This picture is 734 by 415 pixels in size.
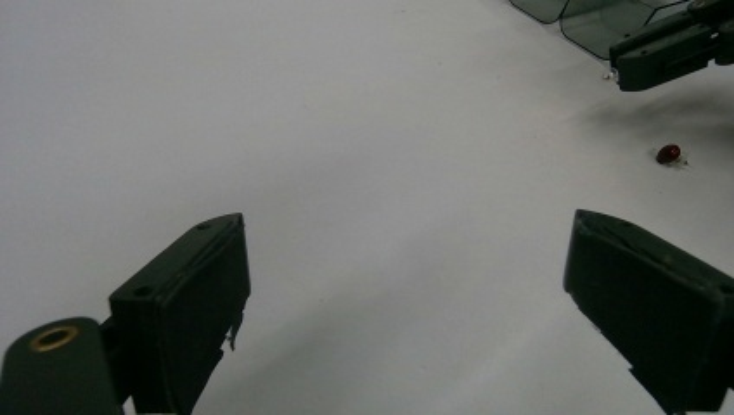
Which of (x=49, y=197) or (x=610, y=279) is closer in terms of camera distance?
(x=610, y=279)

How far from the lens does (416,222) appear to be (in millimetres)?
171

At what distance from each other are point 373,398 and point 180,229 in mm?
99

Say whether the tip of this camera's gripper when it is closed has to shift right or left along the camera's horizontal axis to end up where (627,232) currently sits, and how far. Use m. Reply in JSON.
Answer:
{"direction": "right", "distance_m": 0.043}

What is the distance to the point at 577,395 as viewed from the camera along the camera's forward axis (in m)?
0.132

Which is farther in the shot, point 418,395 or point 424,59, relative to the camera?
point 424,59

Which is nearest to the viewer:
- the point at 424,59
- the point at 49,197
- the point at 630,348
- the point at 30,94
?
the point at 630,348

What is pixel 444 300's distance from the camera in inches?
5.85

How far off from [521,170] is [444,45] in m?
0.125

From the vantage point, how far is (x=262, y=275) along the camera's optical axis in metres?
0.145

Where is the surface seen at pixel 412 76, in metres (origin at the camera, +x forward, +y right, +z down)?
(0.243, 0.029, -0.085)

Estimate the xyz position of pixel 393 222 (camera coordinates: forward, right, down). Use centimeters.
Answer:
(16.9, 1.2, 0.6)

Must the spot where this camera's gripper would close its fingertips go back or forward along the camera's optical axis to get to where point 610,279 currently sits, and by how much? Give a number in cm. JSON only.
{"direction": "back", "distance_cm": 3.9}

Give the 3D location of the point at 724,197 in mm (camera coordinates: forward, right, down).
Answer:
(209, 200, -6)

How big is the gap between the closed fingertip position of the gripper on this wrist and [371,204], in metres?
0.061

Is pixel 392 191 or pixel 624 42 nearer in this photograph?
pixel 392 191

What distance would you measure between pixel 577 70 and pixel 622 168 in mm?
103

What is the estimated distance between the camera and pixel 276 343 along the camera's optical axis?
0.130 meters

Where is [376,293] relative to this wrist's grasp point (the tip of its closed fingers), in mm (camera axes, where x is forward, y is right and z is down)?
(33, -6, 26)

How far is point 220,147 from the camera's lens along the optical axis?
0.183 meters

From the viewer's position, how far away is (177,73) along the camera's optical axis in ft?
0.702

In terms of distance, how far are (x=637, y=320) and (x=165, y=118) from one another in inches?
8.14

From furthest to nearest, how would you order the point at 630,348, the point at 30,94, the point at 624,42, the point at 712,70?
the point at 712,70, the point at 624,42, the point at 30,94, the point at 630,348

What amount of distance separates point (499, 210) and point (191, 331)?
0.151 meters

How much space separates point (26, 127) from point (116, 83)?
47 millimetres

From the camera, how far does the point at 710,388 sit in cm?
6.0

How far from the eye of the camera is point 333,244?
0.158m
